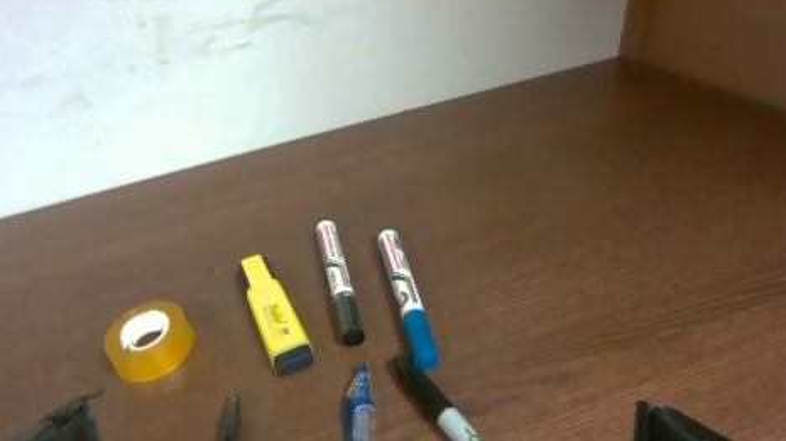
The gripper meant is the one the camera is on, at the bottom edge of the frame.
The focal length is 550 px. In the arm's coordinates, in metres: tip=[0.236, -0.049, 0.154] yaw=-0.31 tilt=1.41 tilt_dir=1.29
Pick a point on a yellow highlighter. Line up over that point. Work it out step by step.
Yellow highlighter: pixel (281, 328)
Spot straight below the gripper: below the image
Offset right in the image ≈ -0.081 m
Offset up in the image ≈ 0.193 m
Image right, in the arm's axes = (cos(yaw), sin(yaw)) = (cos(-0.31), sin(-0.31)) = (0.952, -0.305)
Image up, in the arm's axes = (-sin(yaw), cos(yaw)) = (0.305, 0.952)
Move = offset right × image right + offset up × image up = -0.081 × (0.952, -0.305) + 0.193 × (0.305, 0.952) = (-0.018, 0.208) m
Goal = tip + move = (0.236, -0.049) + (-0.018, 0.208) = (0.218, 0.159) m
Distance to move = √((-0.018)² + 0.208²) = 0.209 m
Lined up before moving (within 0.02 m)? 0.209 ≥ 0.02, so no
